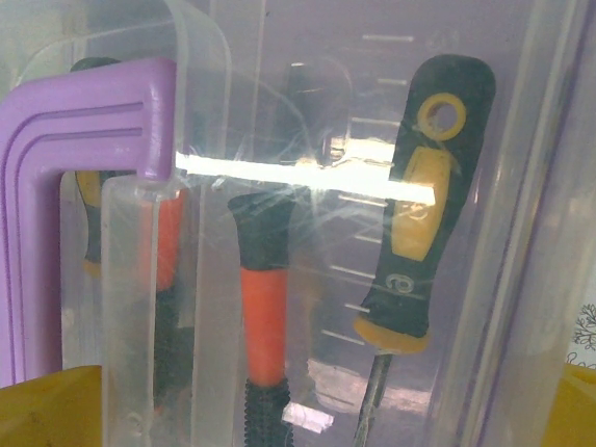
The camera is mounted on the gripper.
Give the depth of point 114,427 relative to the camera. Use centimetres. Around 9 centimetres
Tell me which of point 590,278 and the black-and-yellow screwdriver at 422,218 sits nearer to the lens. The black-and-yellow screwdriver at 422,218
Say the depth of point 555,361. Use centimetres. Around 8 centimetres
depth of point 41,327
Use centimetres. Around 9 centimetres
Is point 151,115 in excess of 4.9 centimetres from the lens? Yes
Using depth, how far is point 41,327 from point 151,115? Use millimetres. Around 58 millimetres
